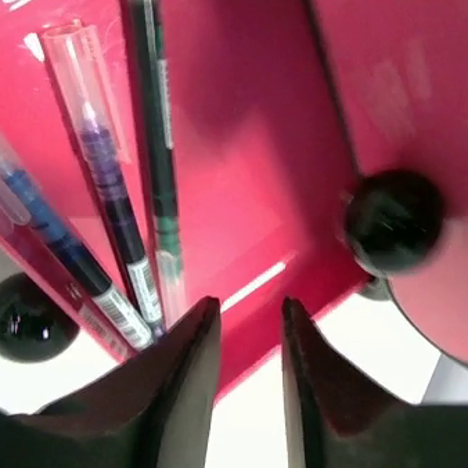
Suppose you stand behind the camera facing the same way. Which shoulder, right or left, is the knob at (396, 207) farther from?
left
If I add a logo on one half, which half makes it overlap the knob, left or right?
right
